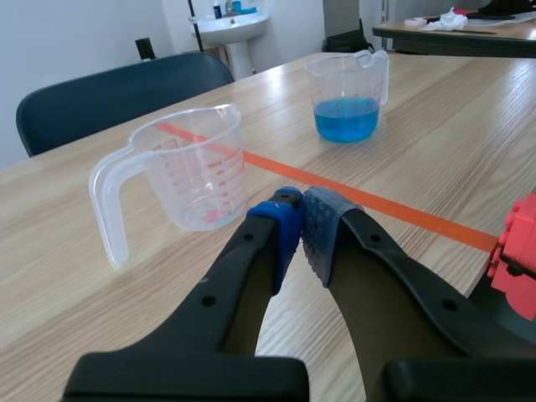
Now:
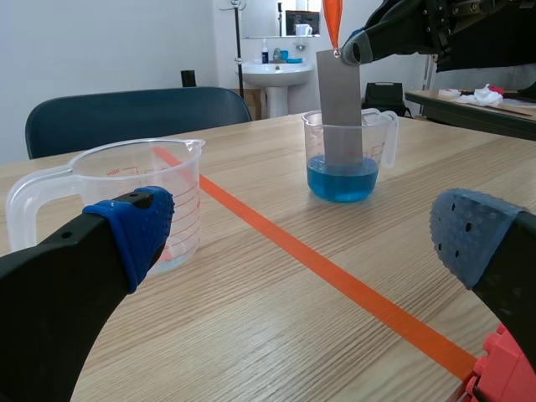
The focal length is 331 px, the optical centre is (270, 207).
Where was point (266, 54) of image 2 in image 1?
[218, 7]
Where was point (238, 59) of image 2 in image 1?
[192, 18]
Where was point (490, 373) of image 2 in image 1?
[513, 240]
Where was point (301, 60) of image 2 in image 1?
[256, 9]
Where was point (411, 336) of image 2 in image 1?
[444, 231]
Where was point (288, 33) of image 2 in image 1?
out of view
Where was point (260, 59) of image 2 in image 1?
[212, 14]
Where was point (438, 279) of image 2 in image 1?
[452, 187]
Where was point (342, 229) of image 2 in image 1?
[361, 164]
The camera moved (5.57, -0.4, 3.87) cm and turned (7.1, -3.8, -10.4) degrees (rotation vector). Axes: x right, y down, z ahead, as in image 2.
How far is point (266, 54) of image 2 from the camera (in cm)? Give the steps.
Same point in image 1: (218, 7)
Lens distortion: small
Corrected for the turn = (218, 7) rotated by (-7.1, 3.8, 10.4) degrees = (274, 56)
Disparity in x = 274 - 266 = 8 px, too small to triangulate
Depth by eye: about 252.9 cm
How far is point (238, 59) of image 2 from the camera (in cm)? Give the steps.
Same point in image 1: (192, 18)
Lens distortion: small
Corrected for the turn = (192, 18) rotated by (-7.1, 3.8, 10.4) degrees = (248, 62)
Disparity in x = 248 - 238 = 10 px
Pixels from centre = 248 - 270 = -22 px
Depth = (focal length * move right - pixels from centre * move ahead) / disparity = (331 * 5.57 - (-22) * 3.87) / 10 = (1843.67 - (-85.14)) / 10 = 1928.81 / 10 = 192.9 cm
